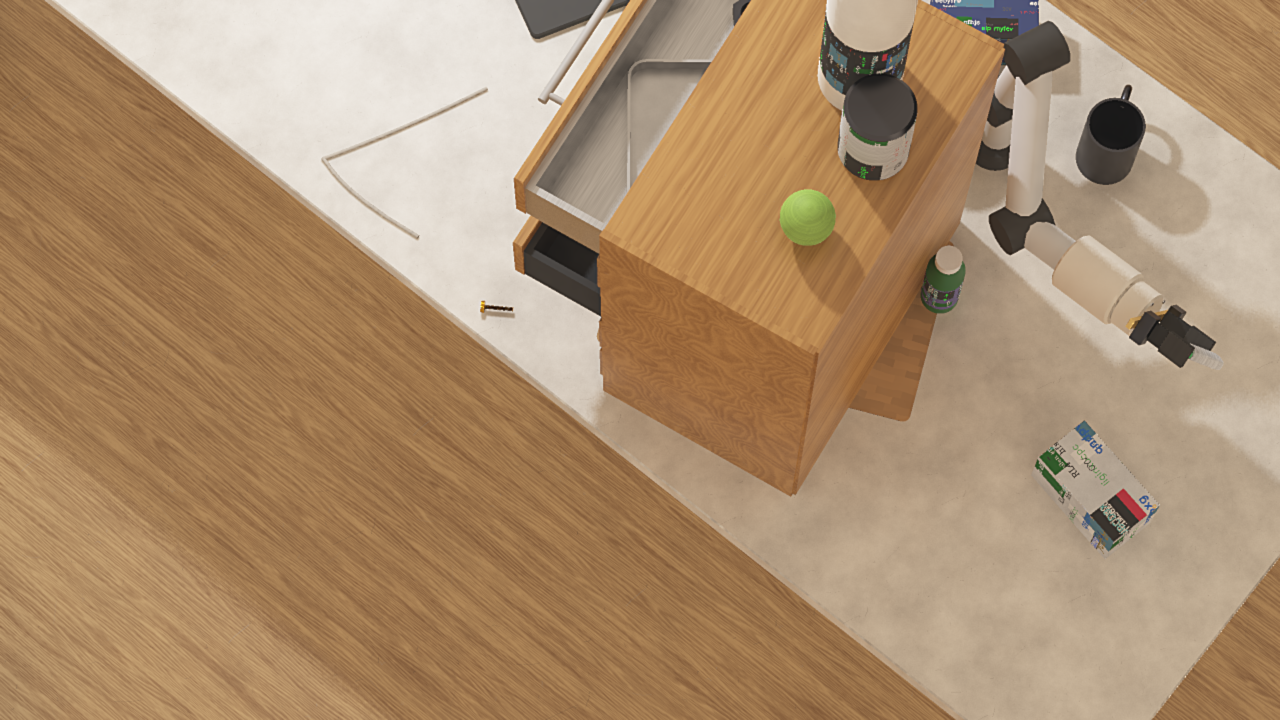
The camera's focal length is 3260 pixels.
Looking at this photo, what's the depth of point (1026, 0) in feet? Roughly is fine. Reply in plain English.
The camera is separated from point (1026, 0) by 13 ft.
How far away does the can at pixel (877, 126) sit from the point where this was shot in feet? Roughly is fine. Reply in plain English.
The can at pixel (877, 126) sits 11 ft from the camera.
Which has more distance from the camera: point (10, 613) or the bottle at pixel (943, 280)? Reply in plain English.
Out of the bottle at pixel (943, 280) and point (10, 613), the one further from the camera is point (10, 613).
Could you estimate how far the box at pixel (1094, 489) is from the camera in feet? Roughly is fine. Reply in plain English.
In camera coordinates, the box at pixel (1094, 489) has a depth of 12 ft.
So how far away from us is the ball at pixel (807, 217) in this picture in feet? Roughly is fine. Reply in plain English.
From the lens, the ball at pixel (807, 217) is about 11 ft away.
How far from the camera would you say point (948, 288) is in feet? Roughly is fine. Reply in plain English.
The z-distance from the camera to point (948, 288) is 12 ft.
